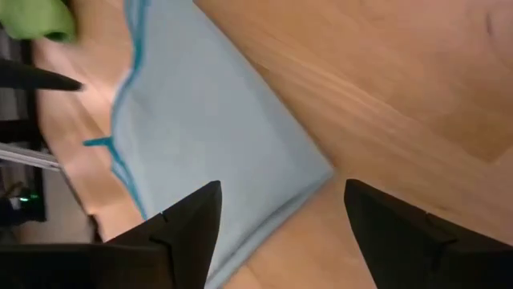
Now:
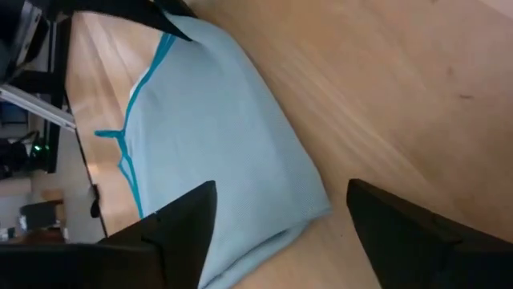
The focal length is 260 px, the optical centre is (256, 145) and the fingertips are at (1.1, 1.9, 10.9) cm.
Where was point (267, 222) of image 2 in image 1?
[275, 193]
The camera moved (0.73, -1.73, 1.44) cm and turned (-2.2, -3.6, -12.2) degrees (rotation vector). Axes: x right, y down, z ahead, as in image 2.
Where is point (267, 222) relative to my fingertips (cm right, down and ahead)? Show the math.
In image 1: (275, 193)
Lens distortion: small
Without the rotation = (275, 193) rotated by (2.2, 3.6, 12.2) degrees = (282, 188)
Parallax in y = 188 − 222 = -34 px
Pixels from centre = 188 − 145 = 43 px
Depth = (focal length × move down − pixels from centre × move ahead) / parallax = (260 × (-1.73) − 43 × 1.44) / (-34) = (-449.8 − 61.92) / (-34) = -511.72 / (-34) = 15.1 cm
Right of the camera = (x − centre x) × depth / focal length = (267 − 256) × 15.1 / 260 = 0.6 cm
Down from the camera = (y − centre y) × depth / focal length = (222 − 145) × 15.1 / 260 = 4.5 cm
From the fingertips = (right, down, depth) − fingertips = (0.6, 4.5, 15.1) − (1.1, 1.9, 10.9) = (-0.5, 2.6, 4.2) cm
Is that point where the fingertips would close? no
